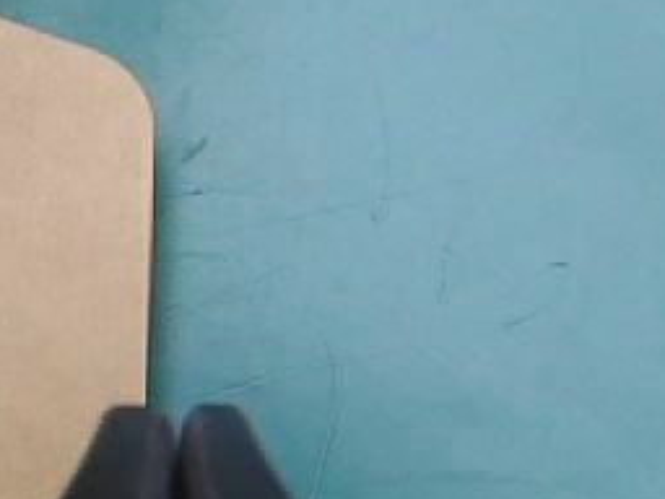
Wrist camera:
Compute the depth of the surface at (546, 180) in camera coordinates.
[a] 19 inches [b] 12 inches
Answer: [b] 12 inches
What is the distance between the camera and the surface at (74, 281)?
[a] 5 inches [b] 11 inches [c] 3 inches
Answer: [b] 11 inches
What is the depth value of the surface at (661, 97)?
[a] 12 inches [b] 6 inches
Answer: [a] 12 inches
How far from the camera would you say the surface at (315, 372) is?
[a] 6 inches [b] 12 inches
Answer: [b] 12 inches
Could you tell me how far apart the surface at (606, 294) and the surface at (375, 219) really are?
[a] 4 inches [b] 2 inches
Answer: [b] 2 inches
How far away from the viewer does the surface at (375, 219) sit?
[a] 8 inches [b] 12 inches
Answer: [b] 12 inches
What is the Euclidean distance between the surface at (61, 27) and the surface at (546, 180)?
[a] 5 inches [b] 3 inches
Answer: [a] 5 inches
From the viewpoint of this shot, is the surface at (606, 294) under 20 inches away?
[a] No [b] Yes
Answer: [b] Yes
